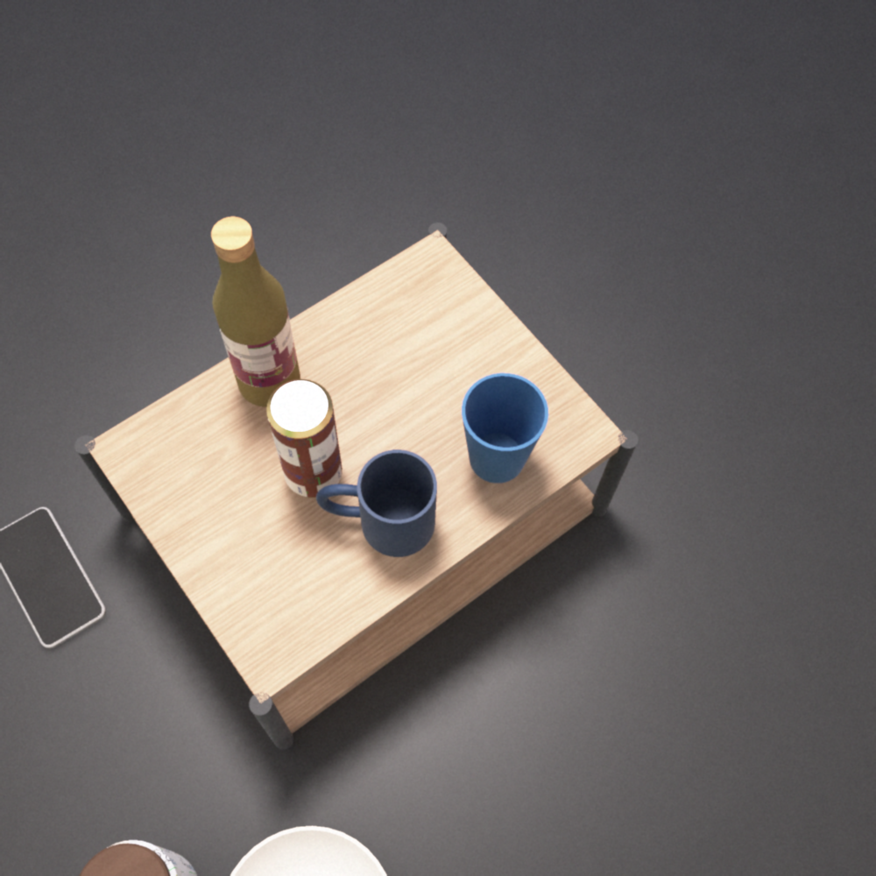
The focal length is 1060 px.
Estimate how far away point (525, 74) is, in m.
1.411
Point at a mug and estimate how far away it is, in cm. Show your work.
Position in the image: (390, 497)
Opposite edges: (363, 530), (420, 456)
Span in the image = √((420 - 363)² + (530 - 456)²) = 93 px
Actual span ≈ 8.0 cm
Depth = focal length · actual span / span in the image = 1060 · 8.0 / 93 = 91.2 cm
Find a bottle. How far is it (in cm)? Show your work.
Position in the image: (251, 315)
Opposite edges: (217, 321), (285, 300)
Span in the image = √((285 - 217)² + (321 - 300)²) = 71 px
Actual span ≈ 5.8 cm
Depth = focal length · actual span / span in the image = 1060 · 5.8 / 71 = 86.6 cm
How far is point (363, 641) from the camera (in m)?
1.065
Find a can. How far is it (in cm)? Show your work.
Position in the image: (305, 435)
Opposite edges: (275, 442), (336, 433)
Span in the image = √((336 - 275)² + (442 - 433)²) = 62 px
Actual span ≈ 5.0 cm
Depth = focal length · actual span / span in the image = 1060 · 5.0 / 62 = 85.5 cm
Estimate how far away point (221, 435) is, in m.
0.983
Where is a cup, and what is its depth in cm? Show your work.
Position in the image: (502, 424)
Opposite edges: (472, 469), (524, 377)
Span in the image = √((524 - 472)² + (469 - 377)²) = 106 px
Actual span ≈ 9.7 cm
Depth = focal length · actual span / span in the image = 1060 · 9.7 / 106 = 97.0 cm
